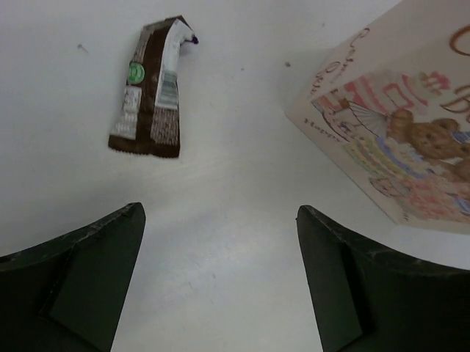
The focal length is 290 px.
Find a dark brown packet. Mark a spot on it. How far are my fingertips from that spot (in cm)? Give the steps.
Where the fingertips would meet: at (219, 211), depth ~ 14.9 cm
Dark brown packet: at (150, 92), depth ~ 24.2 cm
Forward = object depth - fingertip depth = 24.2 - 14.9 = 9.3 cm
Right of the fingertips ~ -6.1 cm
Down from the fingertips ~ -9.0 cm
Straight-line distance = sqrt(forward**2 + right**2 + down**2) = sqrt(9.3**2 + (-6.1)**2 + (-9.0)**2) = 14.3 cm
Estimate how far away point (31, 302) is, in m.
0.07
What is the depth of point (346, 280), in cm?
8.6
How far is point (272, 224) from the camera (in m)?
0.30
